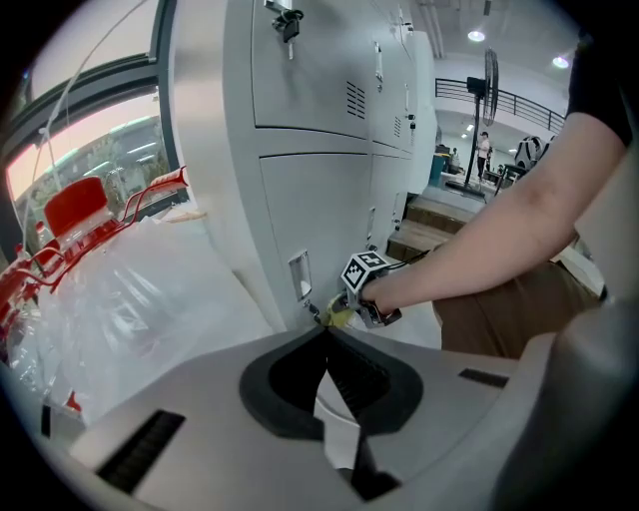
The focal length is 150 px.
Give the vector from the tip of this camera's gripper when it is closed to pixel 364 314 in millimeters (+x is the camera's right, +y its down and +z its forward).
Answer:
(86, 82, 204)

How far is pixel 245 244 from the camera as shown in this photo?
193 millimetres

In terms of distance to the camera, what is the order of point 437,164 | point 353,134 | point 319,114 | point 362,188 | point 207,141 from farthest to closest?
point 437,164
point 362,188
point 353,134
point 319,114
point 207,141

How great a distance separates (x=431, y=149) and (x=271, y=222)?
126.1 cm

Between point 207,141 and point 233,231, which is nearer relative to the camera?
point 207,141

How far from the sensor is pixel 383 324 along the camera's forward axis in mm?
278

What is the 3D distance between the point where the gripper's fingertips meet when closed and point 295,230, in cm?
14.8

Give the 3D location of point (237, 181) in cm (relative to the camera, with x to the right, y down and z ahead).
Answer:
(-8.5, -7.2, 13.0)

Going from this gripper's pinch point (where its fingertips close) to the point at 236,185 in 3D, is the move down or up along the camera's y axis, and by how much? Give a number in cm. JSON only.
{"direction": "up", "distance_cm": 12.3}

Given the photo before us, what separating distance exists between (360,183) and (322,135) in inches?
6.31

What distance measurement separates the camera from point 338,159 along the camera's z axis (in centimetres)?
23.3

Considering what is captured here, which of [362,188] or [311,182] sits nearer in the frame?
[311,182]

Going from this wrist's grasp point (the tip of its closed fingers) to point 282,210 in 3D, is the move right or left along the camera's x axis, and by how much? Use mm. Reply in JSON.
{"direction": "left", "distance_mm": 60}

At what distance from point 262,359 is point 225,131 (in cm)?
18.1

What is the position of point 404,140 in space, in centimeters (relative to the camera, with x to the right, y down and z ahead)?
(32.5, -45.1, 46.9)

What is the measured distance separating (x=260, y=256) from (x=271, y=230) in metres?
0.04

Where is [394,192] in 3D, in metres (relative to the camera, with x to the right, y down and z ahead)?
(0.296, -0.253, 0.558)

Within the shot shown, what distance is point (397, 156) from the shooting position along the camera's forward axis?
1.508 feet

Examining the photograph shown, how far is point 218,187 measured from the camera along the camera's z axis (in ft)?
0.56

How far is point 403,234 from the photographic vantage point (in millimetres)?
750

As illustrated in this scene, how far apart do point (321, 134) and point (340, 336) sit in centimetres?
24.5

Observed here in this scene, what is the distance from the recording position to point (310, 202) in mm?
220

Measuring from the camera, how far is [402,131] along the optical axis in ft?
1.40

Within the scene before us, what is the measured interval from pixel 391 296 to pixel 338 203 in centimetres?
20.4

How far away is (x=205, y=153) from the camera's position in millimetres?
156

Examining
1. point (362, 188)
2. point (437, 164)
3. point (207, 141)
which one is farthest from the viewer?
point (437, 164)
